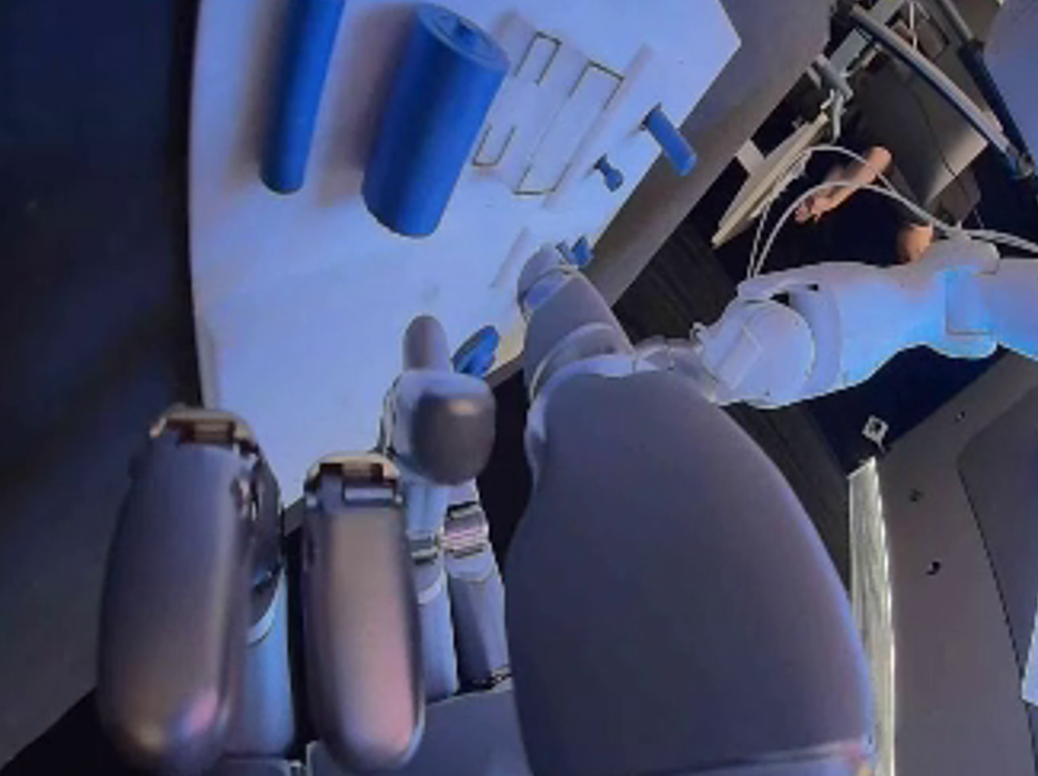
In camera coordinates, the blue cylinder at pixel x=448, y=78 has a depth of 11.0 cm.
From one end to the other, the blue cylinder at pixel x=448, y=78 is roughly 6.4 cm.
